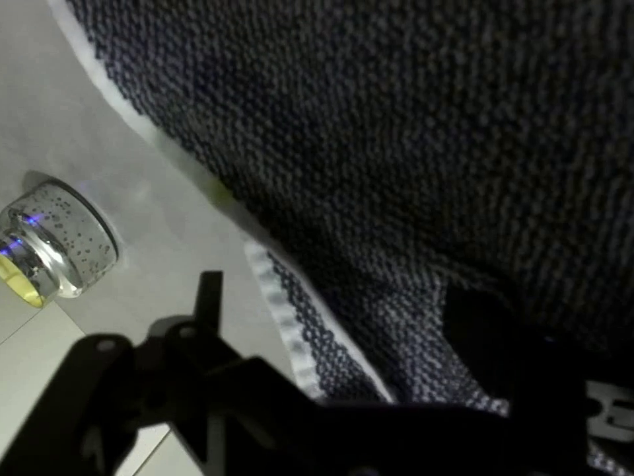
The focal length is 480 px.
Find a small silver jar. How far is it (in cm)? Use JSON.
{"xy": [49, 250], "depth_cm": 32.3}
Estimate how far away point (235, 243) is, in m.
0.263
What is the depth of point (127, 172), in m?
0.284
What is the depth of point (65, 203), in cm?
33.5
